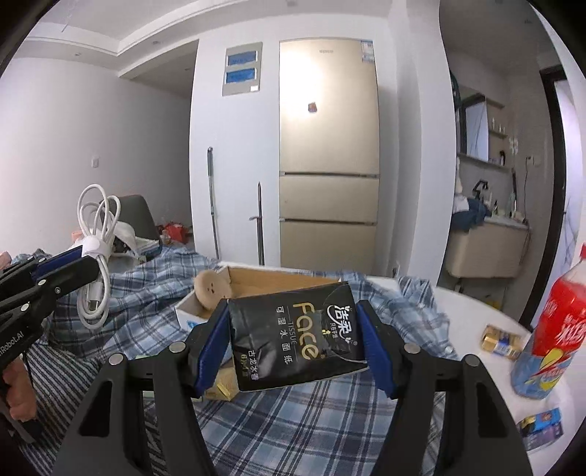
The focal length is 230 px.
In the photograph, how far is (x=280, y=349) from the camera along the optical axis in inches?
3.78

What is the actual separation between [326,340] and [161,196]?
355.8cm

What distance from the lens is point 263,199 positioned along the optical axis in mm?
1711

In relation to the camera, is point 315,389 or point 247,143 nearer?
point 315,389

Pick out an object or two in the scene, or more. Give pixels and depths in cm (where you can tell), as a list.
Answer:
- blue plaid cloth [330, 417]: 18.6 cm
- gold packet [502, 341]
- small blue box [542, 432]
- red soda bottle [553, 330]
- black tissue pack [297, 344]: 9.7 cm
- fridge [328, 157]: 106.5 cm

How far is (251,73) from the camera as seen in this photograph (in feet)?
4.597

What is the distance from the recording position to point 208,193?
177.4 cm

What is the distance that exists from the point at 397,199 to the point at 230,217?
132.0cm

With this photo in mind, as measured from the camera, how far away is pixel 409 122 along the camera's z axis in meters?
1.155

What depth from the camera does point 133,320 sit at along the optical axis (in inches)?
11.57

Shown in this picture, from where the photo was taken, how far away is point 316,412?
0.195 m

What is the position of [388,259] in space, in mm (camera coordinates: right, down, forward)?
(775, 117, 1692)

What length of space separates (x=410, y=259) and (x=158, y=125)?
3539mm

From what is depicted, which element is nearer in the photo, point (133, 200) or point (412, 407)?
point (412, 407)

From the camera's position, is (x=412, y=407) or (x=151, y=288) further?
(x=151, y=288)

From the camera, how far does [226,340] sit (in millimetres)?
97

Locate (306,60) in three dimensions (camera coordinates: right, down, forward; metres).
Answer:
(0.076, -0.985, 0.907)

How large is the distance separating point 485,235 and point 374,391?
140.3cm
